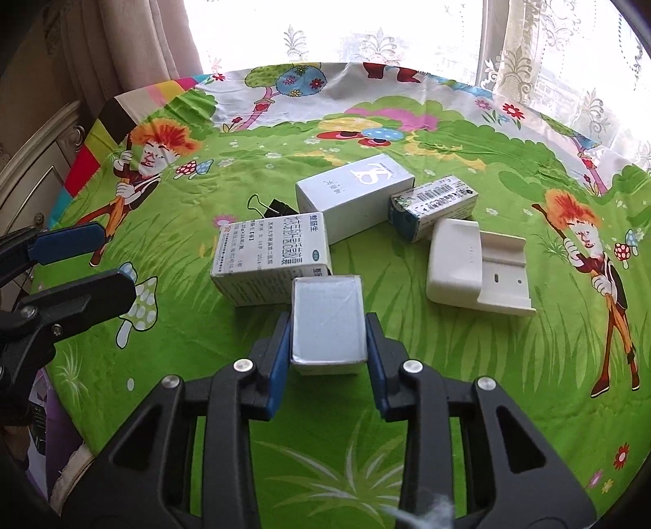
the surface at (269, 417) camera distance (inches)	2.6
depth order the surface at (473, 320) vs the surface at (515, 153) - farther	surface at (515, 153)
the surface at (438, 71) camera range (inches)	14.2
sensor-to-surface at (372, 425) distance (inches)	4.3
the surface at (348, 354) depth value (inches)	3.9
